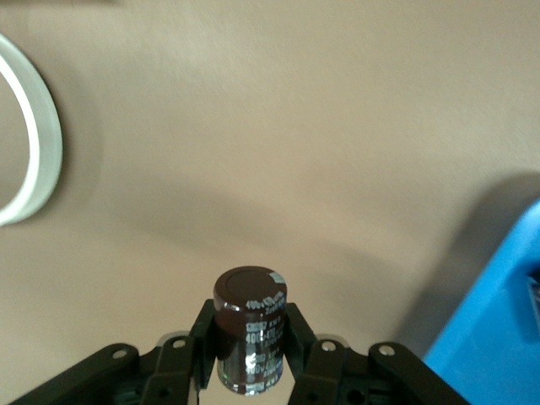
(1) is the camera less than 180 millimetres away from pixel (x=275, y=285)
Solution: yes
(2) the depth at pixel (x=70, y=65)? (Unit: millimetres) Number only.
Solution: 246
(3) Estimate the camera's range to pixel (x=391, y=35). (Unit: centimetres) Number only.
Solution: 20.7
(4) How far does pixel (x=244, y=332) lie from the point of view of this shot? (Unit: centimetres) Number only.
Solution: 12.3
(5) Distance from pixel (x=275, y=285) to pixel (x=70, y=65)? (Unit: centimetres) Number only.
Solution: 23.6
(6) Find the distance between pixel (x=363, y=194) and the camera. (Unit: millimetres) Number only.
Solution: 235
